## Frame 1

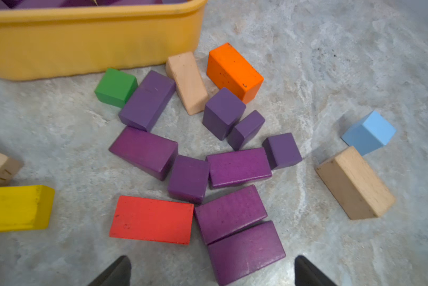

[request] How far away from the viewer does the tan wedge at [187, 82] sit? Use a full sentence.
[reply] The tan wedge at [187, 82] has a depth from the camera of 7.9 in.
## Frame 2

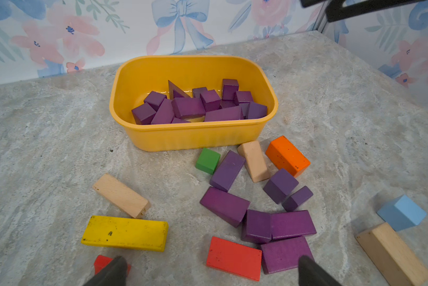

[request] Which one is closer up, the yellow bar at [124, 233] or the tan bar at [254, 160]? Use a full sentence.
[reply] Comparing the yellow bar at [124, 233] and the tan bar at [254, 160], the smaller distance from the camera belongs to the yellow bar.
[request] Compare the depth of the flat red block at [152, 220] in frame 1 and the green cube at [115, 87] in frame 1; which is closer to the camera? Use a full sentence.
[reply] Looking at the flat red block at [152, 220] in frame 1 and the green cube at [115, 87] in frame 1, what sits nearer the lens is the flat red block.
